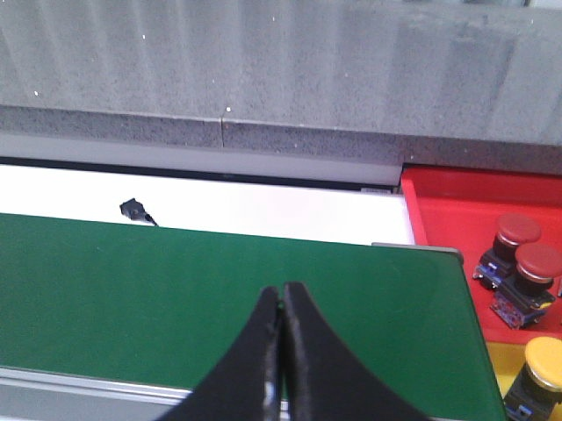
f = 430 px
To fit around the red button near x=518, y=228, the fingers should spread 3.6 cm.
